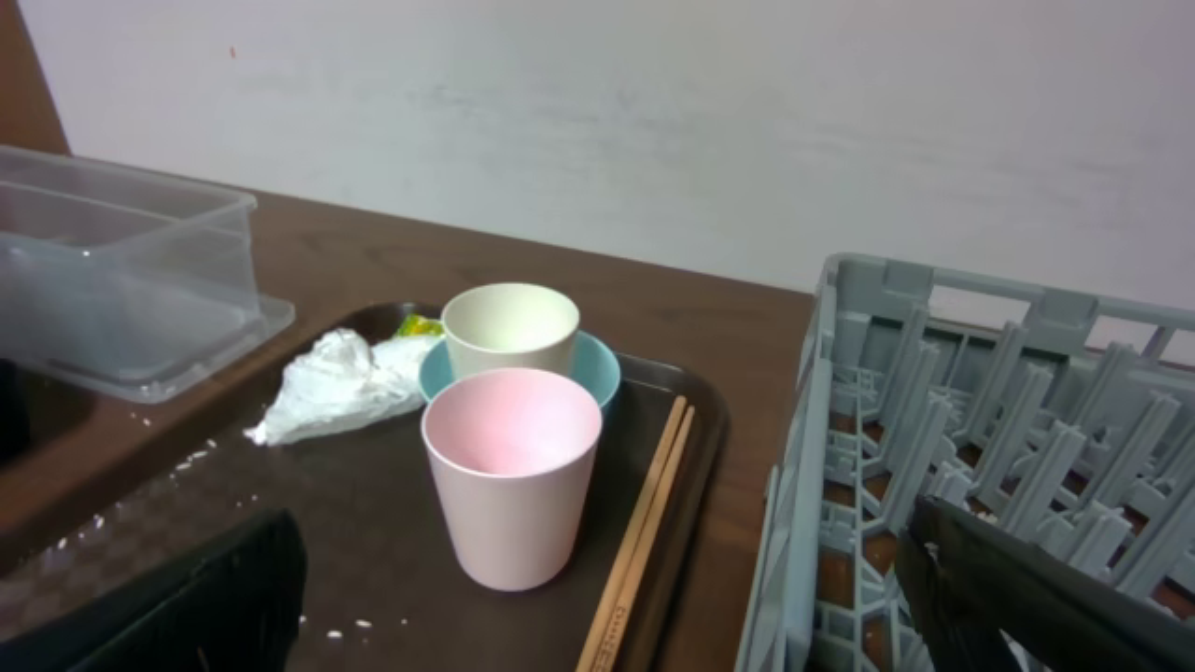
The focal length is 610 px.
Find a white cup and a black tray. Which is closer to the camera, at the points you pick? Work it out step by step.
White cup: pixel (512, 320), depth: about 35.7 cm
Black tray: pixel (417, 618), depth: about 26.7 cm
Depths: 26.7 < 35.7
Answer: black tray
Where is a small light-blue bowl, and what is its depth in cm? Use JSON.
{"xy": [594, 374], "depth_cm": 37.4}
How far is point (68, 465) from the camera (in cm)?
33.9
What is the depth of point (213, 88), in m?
0.745
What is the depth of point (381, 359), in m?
0.396
